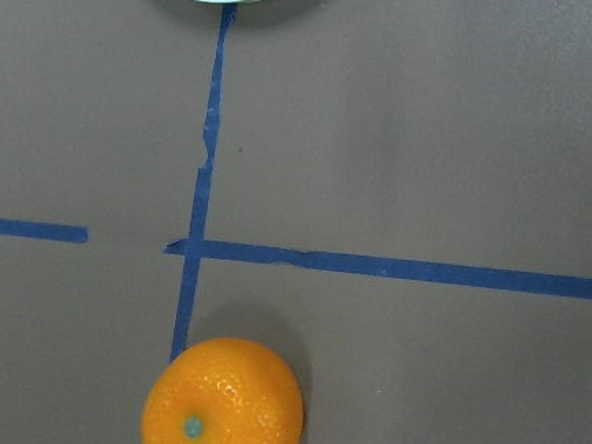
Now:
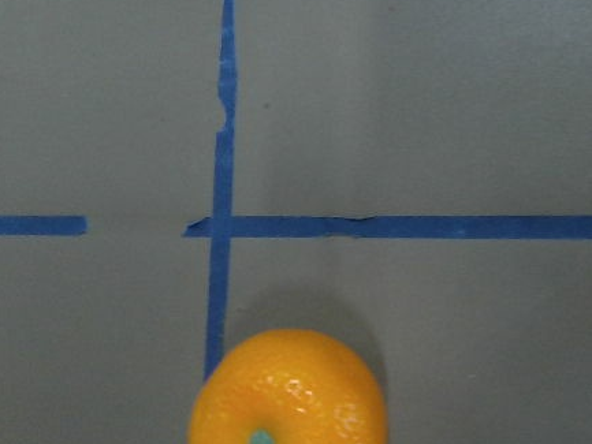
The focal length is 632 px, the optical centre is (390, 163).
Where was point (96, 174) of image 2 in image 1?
[99, 193]
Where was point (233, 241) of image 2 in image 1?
[202, 260]
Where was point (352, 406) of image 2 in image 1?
[267, 405]
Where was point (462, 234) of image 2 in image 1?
[385, 273]
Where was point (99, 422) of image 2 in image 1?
[81, 399]
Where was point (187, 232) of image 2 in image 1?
[167, 250]
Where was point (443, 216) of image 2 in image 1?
[371, 256]
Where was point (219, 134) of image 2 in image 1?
[200, 170]
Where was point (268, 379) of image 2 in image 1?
[205, 377]
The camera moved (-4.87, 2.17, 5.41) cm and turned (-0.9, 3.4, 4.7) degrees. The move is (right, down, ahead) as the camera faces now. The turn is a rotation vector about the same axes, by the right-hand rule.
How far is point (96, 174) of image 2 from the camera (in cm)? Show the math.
Match in image 1: (99, 193)
Lens distortion: small
Corrected for the turn = (99, 193) rotated by (0.9, -3.4, -4.7) degrees = (56, 210)
Disparity in x = 56 − 96 = -40 px
Pixels from centre = 56 − 390 = -334 px
Depth = (focal length × move right − pixels from centre × move ahead) ÷ disparity = (632 × (-4.87) − (-334) × 5.41) ÷ (-40) = (-3077.84 − (-1806.94)) ÷ (-40) = -1270.9 ÷ (-40) = 31.8 cm
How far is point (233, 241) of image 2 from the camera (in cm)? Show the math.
Match in image 1: (202, 260)
Lens distortion: small
Corrected for the turn = (202, 260) rotated by (0.9, -3.4, -4.7) degrees = (169, 269)
Disparity in x = 169 − 233 = -64 px
Pixels from centre = 169 − 390 = -221 px
Depth = (focal length × move right − pixels from centre × move ahead) ÷ disparity = (632 × (-4.87) − (-221) × 5.41) ÷ (-64) = (-3077.84 − (-1195.61)) ÷ (-64) = -1882.23 ÷ (-64) = 29.4 cm
